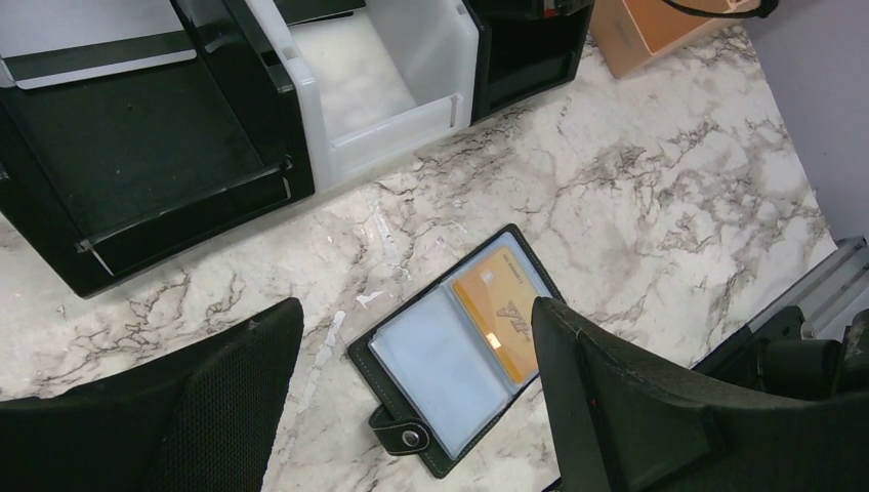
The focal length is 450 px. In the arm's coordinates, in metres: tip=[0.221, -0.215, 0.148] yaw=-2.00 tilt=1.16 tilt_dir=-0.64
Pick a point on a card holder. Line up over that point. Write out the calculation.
Card holder: pixel (432, 317)
Where the gripper would land: (324, 330)
Gap right in the image: about 0.067 m
Gap up in the image: about 0.010 m
Image right, in the arm's axes = (cos(yaw), sin(yaw)) = (cos(-2.00), sin(-2.00)) = (-0.416, -0.909)
Image up, in the arm's axes = (-sin(yaw), cos(yaw)) = (0.909, -0.416)
Move = gap right * image right + gap up * image up = 0.067 * (-0.416, -0.909) + 0.010 * (0.909, -0.416) = (-0.019, -0.065) m
Goal = tip + move = (0.221, -0.215) + (-0.019, -0.065) = (0.202, -0.280) m
Distance to move = sqrt((-0.019)^2 + (-0.065)^2) = 0.068 m
Lined up to begin with (within 0.02 m)? 0.068 >= 0.02, so no
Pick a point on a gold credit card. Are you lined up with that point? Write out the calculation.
Gold credit card: pixel (496, 292)
Where the gripper would land: (324, 330)
Gap right in the image: about 0.118 m
Gap up in the image: about 0.029 m
Image right, in the arm's axes = (cos(yaw), sin(yaw)) = (cos(-2.00), sin(-2.00)) = (-0.416, -0.909)
Image up, in the arm's axes = (-sin(yaw), cos(yaw)) = (0.909, -0.416)
Move = gap right * image right + gap up * image up = 0.118 * (-0.416, -0.909) + 0.029 * (0.909, -0.416) = (-0.023, -0.119) m
Goal = tip + move = (0.221, -0.215) + (-0.023, -0.119) = (0.198, -0.334) m
Distance to move = sqrt((-0.023)^2 + (-0.119)^2) = 0.121 m
Lined up (within 0.02 m)? 0.121 >= 0.02, so no
